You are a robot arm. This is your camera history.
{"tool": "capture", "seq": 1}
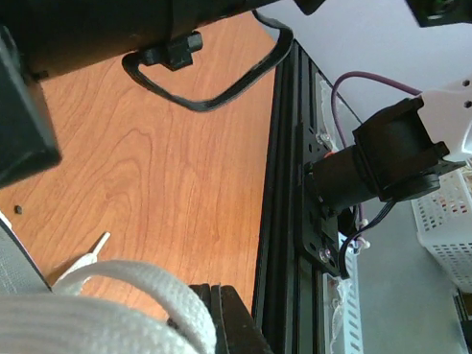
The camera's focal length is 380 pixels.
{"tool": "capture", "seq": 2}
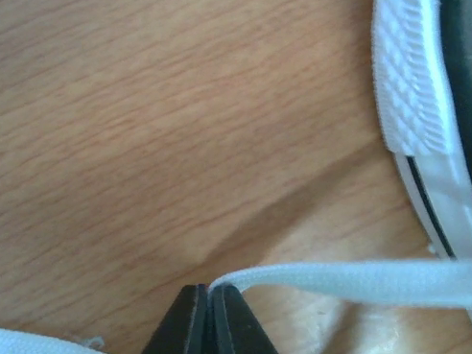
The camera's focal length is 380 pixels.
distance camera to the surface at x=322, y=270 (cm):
10
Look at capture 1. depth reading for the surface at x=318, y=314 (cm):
36
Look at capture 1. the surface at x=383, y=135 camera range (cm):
37
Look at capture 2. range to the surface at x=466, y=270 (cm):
9
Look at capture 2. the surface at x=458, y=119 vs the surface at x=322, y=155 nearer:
surface at x=458, y=119
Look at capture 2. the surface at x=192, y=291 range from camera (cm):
9
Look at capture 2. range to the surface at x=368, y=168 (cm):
10
